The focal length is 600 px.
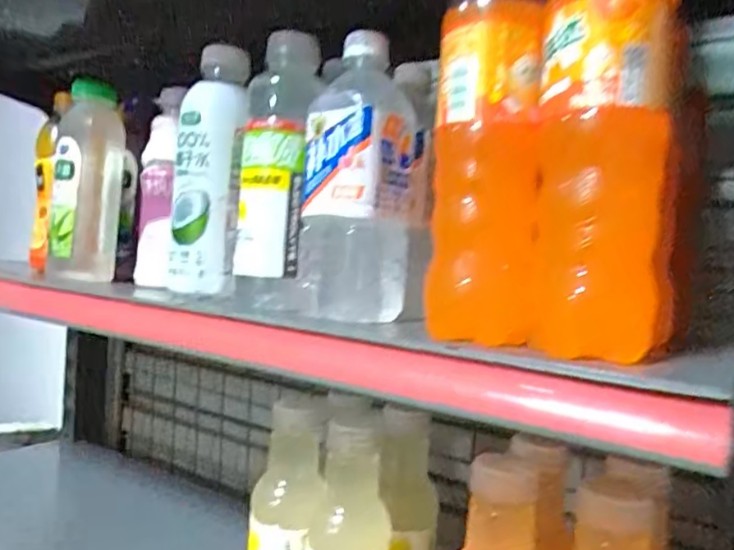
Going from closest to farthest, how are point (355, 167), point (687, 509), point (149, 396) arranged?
point (355, 167)
point (687, 509)
point (149, 396)

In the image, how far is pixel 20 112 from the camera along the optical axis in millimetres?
863

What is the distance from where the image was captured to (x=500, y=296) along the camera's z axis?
32.7 cm

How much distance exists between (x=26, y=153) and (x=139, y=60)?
0.397m

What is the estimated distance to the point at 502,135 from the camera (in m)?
0.317

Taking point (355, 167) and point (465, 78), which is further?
point (355, 167)

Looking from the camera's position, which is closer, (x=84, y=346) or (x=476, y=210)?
(x=476, y=210)

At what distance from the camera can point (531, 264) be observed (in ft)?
1.031

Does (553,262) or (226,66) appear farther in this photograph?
(226,66)

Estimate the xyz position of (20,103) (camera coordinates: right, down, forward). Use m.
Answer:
(-0.493, -0.243, 0.849)

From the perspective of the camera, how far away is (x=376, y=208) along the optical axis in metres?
0.388

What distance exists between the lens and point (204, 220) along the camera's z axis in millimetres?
473

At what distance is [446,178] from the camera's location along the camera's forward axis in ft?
1.105

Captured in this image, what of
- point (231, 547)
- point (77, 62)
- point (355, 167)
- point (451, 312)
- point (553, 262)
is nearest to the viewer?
point (553, 262)

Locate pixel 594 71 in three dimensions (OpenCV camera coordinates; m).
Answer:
(0.108, -0.096, 0.283)

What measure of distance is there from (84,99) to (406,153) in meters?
0.388

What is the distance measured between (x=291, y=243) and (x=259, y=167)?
0.193ft

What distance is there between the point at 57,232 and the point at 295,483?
349 millimetres

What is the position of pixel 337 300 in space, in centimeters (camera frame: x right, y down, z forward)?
(-2.0, 1.7, 40.3)

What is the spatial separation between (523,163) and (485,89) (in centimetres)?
4.5

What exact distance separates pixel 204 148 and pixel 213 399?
0.508 m

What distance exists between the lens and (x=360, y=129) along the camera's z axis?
0.393 metres

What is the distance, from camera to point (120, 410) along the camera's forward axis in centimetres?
100.5
